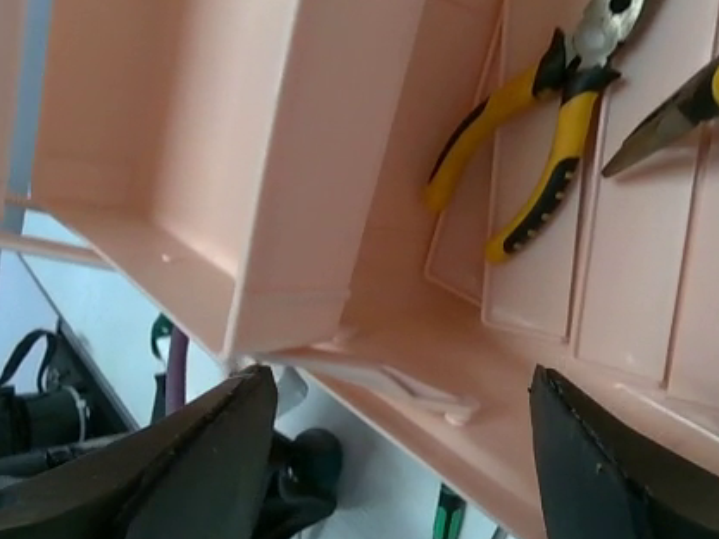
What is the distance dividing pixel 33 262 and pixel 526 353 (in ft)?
2.226

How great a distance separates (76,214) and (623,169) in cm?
23.1

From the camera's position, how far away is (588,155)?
288mm

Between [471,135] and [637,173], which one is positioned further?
[471,135]

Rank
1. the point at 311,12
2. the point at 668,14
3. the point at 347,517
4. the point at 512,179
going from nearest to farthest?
the point at 311,12 → the point at 668,14 → the point at 512,179 → the point at 347,517

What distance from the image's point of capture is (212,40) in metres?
0.280

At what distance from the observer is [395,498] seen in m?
0.383

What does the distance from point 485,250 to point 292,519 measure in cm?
19.4

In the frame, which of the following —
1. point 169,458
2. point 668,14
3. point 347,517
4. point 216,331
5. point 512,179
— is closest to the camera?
point 169,458

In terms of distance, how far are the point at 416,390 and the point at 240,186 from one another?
0.103 meters

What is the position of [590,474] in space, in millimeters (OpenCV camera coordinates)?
(33, 30, 93)

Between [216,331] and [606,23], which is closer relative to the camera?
[216,331]

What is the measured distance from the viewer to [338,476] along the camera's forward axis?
1.373 feet

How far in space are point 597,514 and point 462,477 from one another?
132 millimetres

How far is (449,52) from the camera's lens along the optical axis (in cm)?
31.0

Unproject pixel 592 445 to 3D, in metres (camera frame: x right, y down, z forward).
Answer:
(0.034, 0.026, 0.095)

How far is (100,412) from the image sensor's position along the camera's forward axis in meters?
0.658

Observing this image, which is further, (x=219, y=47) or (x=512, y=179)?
(x=512, y=179)

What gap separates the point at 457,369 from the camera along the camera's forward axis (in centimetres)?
27.9

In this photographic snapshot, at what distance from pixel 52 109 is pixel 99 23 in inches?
1.63

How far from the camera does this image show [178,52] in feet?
0.984

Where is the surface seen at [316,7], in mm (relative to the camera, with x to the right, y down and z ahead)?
(-11, -70, 186)

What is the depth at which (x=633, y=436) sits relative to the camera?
3.87 inches
